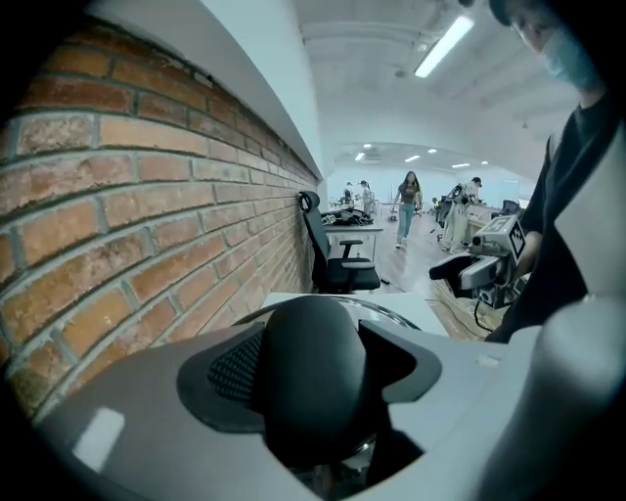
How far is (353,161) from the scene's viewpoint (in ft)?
13.897

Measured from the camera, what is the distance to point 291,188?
986 mm

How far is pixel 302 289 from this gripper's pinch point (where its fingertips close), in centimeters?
115.4

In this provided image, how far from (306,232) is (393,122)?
2.613 m

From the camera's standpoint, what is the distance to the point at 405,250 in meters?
2.861

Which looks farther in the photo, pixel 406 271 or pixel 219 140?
pixel 406 271

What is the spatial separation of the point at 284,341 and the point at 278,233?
664mm

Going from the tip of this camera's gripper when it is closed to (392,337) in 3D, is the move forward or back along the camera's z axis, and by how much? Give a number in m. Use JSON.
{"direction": "back", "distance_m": 0.035}

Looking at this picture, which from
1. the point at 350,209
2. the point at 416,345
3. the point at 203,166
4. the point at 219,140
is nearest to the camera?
the point at 416,345

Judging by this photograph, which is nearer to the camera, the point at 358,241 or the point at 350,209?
the point at 358,241

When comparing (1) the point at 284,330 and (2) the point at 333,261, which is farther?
(2) the point at 333,261

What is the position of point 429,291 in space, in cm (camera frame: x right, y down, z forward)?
(163.5, 56.2, 169.8)

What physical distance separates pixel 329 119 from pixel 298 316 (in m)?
3.103

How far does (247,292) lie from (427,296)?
7.073ft

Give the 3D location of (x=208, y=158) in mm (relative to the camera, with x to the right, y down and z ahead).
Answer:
(-242, -218, 270)

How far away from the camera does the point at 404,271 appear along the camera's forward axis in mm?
2192

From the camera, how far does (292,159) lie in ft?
3.253

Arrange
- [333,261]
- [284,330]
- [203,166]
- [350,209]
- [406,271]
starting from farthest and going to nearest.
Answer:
[406,271] > [350,209] > [333,261] > [203,166] > [284,330]

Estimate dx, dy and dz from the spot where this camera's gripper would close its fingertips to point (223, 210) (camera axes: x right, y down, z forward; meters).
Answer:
(-0.236, -0.156, 0.230)

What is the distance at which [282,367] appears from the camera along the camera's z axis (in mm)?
77

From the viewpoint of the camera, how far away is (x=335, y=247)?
2.558 metres

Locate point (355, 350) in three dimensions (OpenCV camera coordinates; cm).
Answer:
(2.9, 6.8, 8.7)

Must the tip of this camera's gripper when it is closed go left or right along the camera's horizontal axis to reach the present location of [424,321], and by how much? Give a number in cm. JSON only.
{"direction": "right", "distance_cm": 34.8}

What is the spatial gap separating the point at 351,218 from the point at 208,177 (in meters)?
1.665

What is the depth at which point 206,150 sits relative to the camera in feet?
0.850

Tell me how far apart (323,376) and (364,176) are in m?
5.296

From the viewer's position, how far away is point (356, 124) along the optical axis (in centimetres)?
208.1
